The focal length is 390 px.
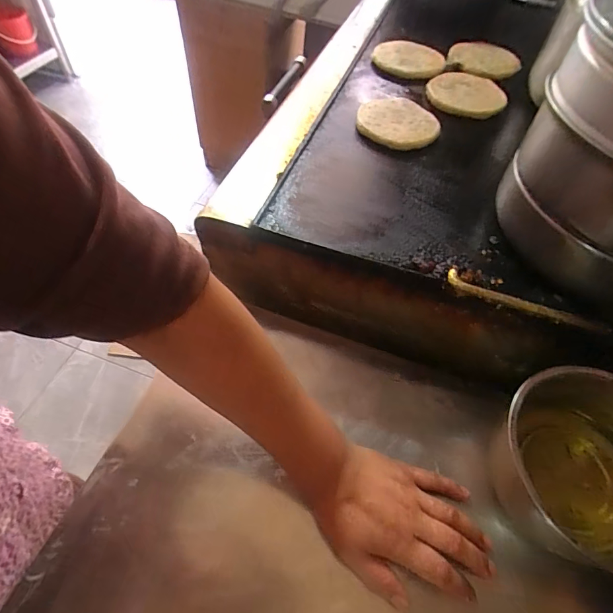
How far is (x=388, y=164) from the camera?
1.680ft

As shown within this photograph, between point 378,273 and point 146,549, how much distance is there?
0.34 meters

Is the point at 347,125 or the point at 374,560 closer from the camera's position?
the point at 374,560

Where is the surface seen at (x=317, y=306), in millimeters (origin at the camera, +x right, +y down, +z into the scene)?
(14, 0, 493)

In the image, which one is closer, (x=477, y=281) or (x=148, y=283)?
(x=148, y=283)

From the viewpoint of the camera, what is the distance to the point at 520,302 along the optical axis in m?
0.36

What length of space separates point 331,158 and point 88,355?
3.736ft

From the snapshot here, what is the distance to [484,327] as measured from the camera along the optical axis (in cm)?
42.1

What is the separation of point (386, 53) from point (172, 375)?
25.88 inches

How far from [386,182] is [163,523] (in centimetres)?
43.7

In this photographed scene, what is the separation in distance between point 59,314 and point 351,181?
0.37 metres

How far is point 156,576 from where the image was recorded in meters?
0.33

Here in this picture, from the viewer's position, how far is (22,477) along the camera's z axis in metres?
0.51

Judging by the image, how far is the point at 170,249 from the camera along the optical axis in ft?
0.78

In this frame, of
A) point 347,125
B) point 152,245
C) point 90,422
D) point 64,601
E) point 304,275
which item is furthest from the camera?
point 90,422

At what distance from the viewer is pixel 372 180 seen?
49.0 centimetres

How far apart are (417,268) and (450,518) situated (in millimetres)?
235

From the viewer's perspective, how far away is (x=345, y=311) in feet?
1.58

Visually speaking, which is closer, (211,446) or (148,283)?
(148,283)

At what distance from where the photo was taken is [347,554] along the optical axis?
12.80 inches

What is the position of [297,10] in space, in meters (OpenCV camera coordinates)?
(-0.027, -0.908, 1.201)

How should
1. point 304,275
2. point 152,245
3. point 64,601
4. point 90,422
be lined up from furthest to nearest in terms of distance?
point 90,422 > point 304,275 > point 64,601 > point 152,245

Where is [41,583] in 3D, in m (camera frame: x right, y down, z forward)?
(-0.217, 0.227, 0.322)
